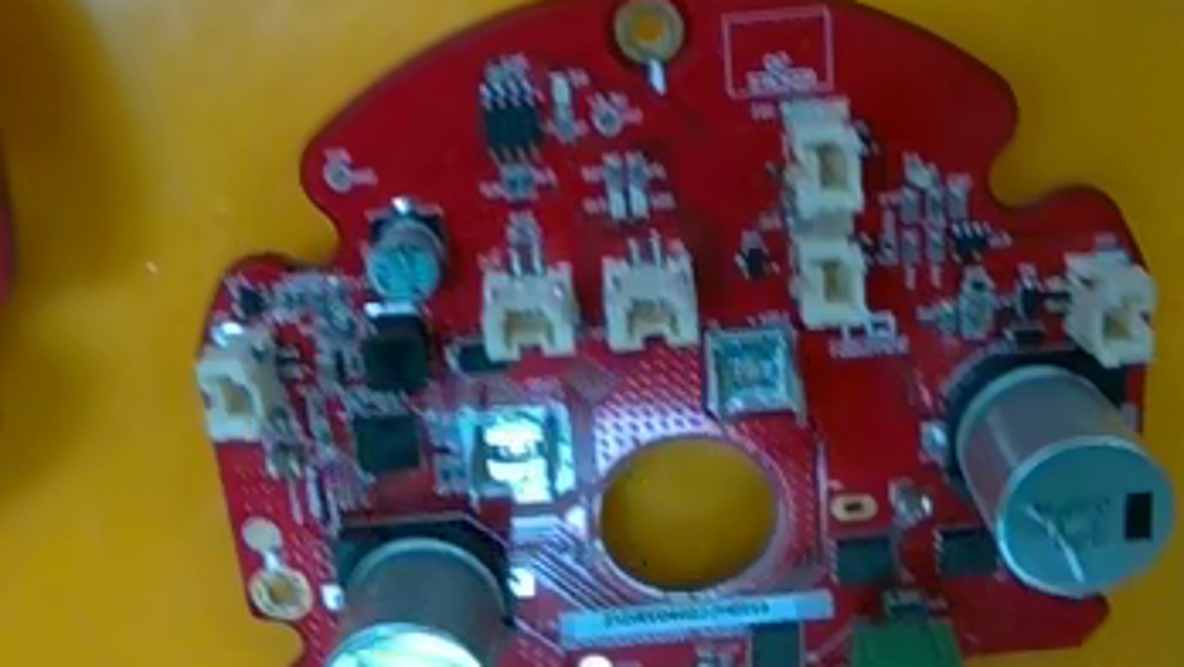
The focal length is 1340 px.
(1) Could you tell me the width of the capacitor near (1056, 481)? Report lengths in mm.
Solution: 15
